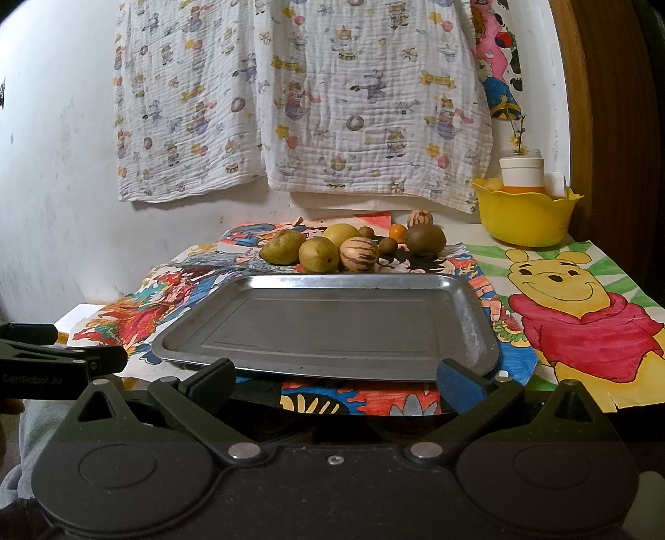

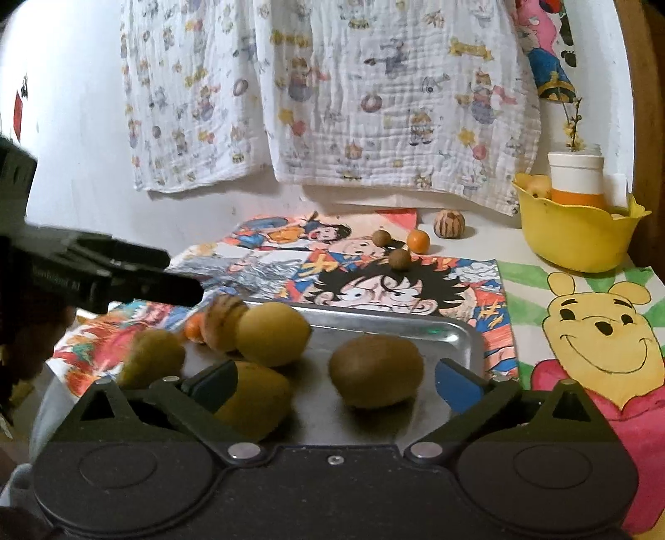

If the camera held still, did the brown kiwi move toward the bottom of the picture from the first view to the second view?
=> yes
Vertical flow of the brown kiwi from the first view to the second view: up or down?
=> down
